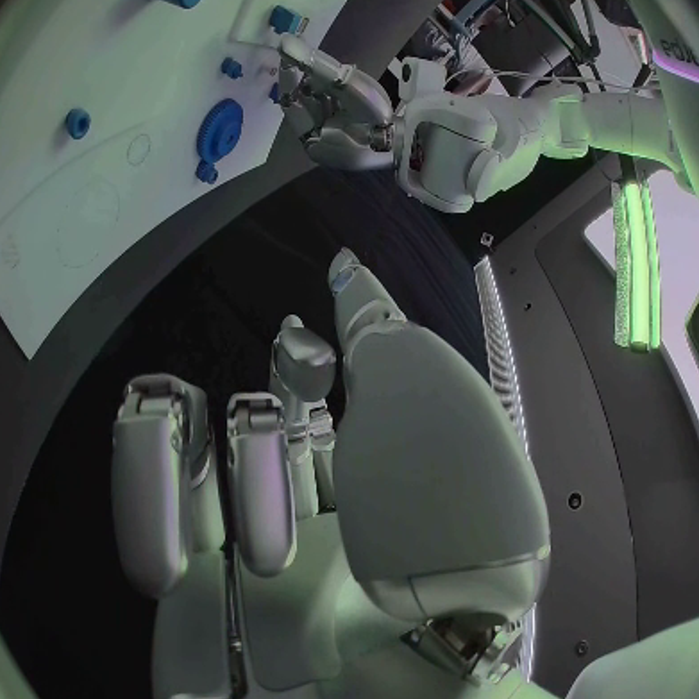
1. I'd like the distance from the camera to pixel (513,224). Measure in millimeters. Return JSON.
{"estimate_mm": 2268}
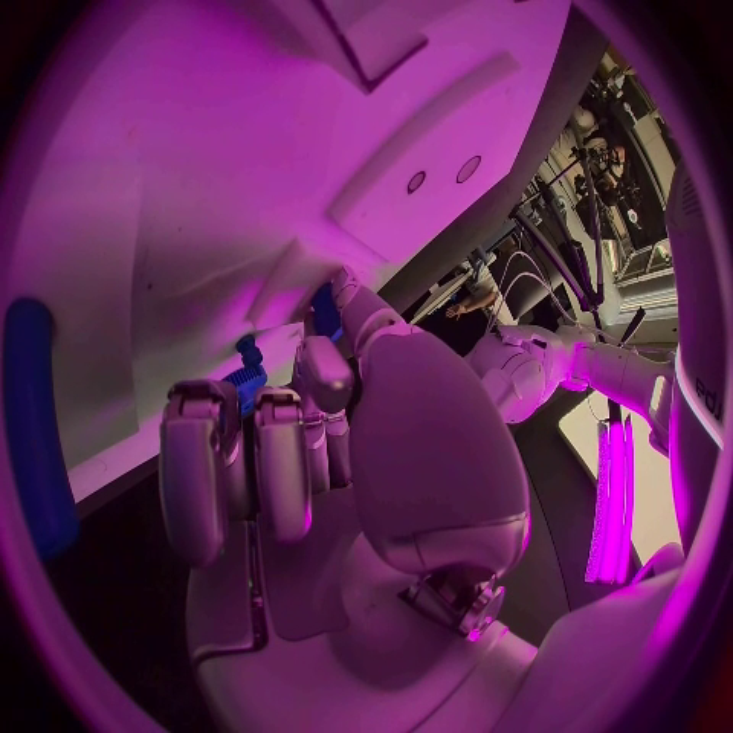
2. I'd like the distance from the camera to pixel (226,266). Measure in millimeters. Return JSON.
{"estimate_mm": 69}
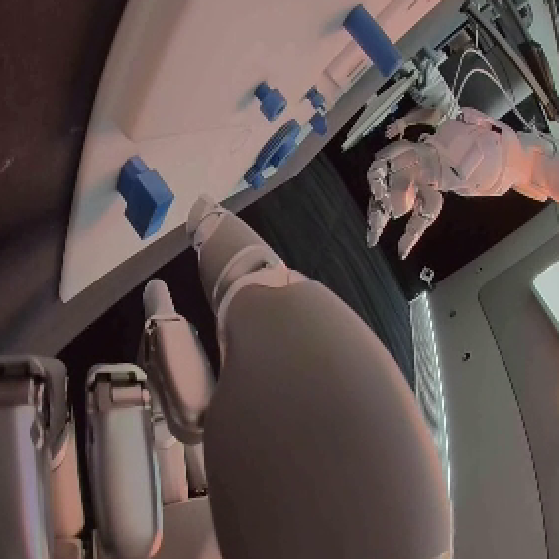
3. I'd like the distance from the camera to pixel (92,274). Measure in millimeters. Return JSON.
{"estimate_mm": 163}
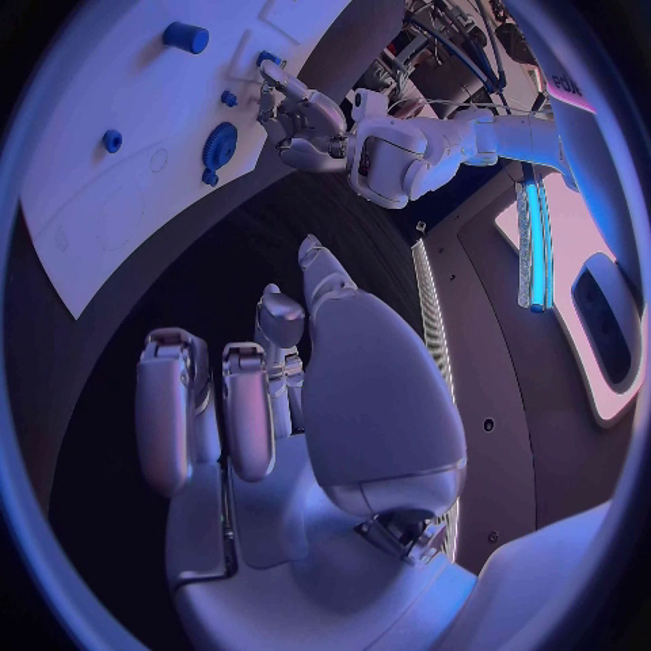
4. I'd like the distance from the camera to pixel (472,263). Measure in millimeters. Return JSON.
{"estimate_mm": 1588}
